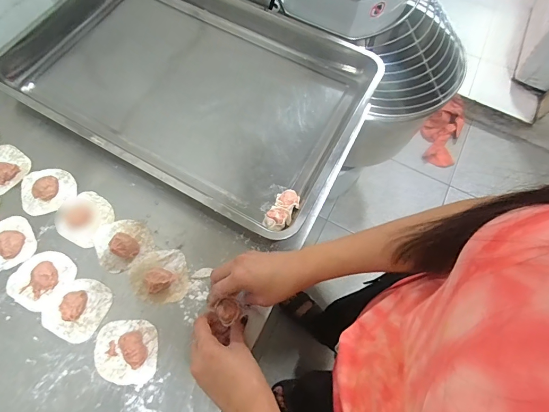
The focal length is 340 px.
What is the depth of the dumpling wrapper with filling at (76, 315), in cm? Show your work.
Endpoints: (97, 280), (59, 338)
True size ≈ 9.1 cm
Apparent size = √((97 − 59)² + (338 − 280)²) = 69 px
Depth = focal length × true size ÷ apparent size = 340 × 9.1 ÷ 69 = 44.8 cm
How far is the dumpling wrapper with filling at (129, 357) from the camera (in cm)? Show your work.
Endpoints: (125, 320), (125, 386)
True size ≈ 8.4 cm
Apparent size = 386 − 320 = 66 px
Depth = focal length × true size ÷ apparent size = 340 × 8.4 ÷ 66 = 43.3 cm
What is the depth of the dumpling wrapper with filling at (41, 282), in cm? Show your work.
Endpoints: (16, 303), (66, 255)
True size ≈ 9.4 cm
Apparent size = √((66 − 16)² + (303 − 255)²) = 69 px
Depth = focal length × true size ÷ apparent size = 340 × 9.4 ÷ 69 = 46.3 cm
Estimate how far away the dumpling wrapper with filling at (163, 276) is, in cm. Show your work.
Endpoints: (129, 276), (189, 276)
True size ≈ 8.2 cm
Apparent size = 189 − 129 = 60 px
Depth = focal length × true size ÷ apparent size = 340 × 8.2 ÷ 60 = 46.5 cm
